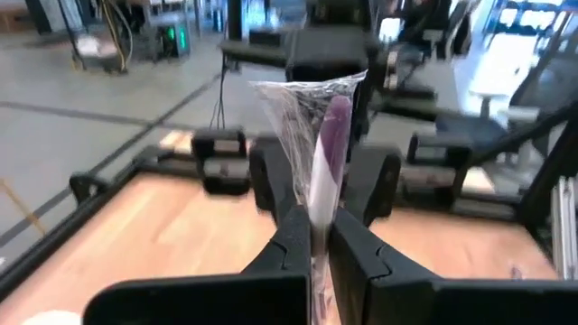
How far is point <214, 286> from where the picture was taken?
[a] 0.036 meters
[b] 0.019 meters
[a] 0.036 meters
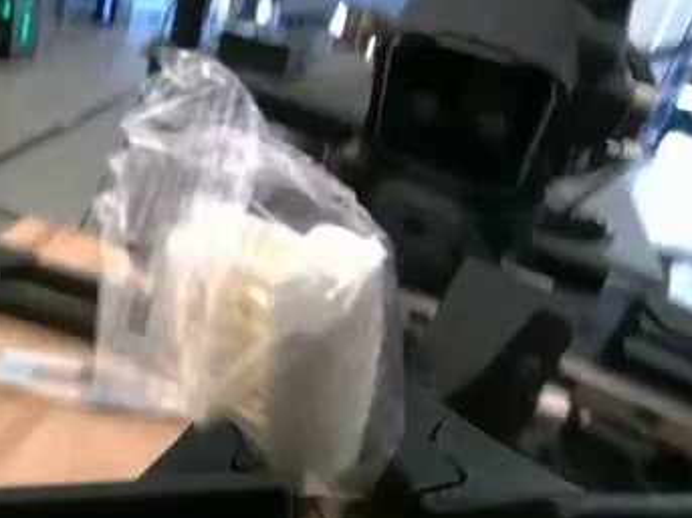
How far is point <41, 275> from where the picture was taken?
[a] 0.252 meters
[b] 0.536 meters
[b] 0.536 meters
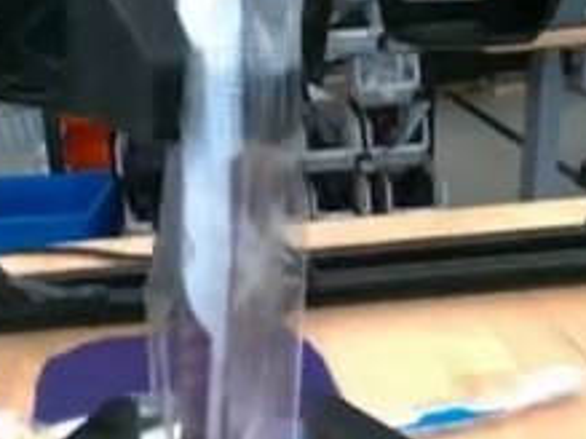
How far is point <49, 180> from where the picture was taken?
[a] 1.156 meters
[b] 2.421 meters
[b] 2.421 meters
